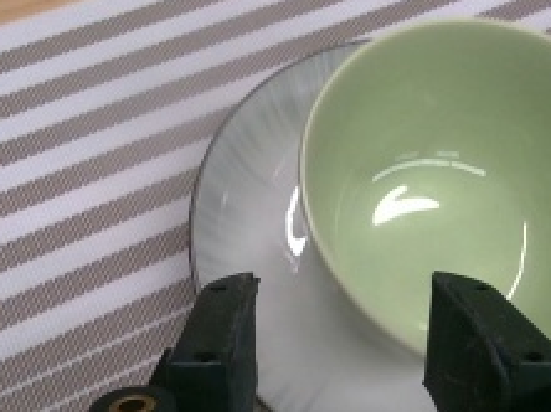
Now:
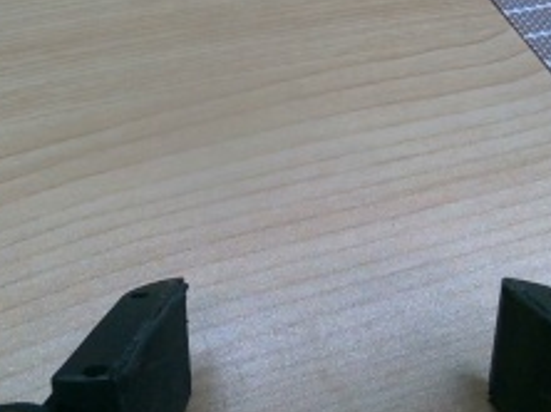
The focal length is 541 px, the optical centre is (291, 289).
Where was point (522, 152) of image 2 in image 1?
out of view
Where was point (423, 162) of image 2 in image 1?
out of view
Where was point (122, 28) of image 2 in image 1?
out of view
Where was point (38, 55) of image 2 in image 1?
out of view
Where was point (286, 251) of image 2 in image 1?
out of view
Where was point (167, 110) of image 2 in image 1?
out of view
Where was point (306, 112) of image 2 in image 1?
out of view
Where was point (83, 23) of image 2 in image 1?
out of view
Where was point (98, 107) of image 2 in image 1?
out of view
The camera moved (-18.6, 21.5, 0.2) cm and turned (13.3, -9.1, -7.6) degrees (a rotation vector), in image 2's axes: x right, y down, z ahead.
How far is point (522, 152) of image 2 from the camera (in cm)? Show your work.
In image 1: out of view, so can't triangulate
Depth ≈ 13.9 cm
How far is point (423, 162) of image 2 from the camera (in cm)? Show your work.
In image 1: out of view, so can't triangulate
Depth ≈ 13.8 cm
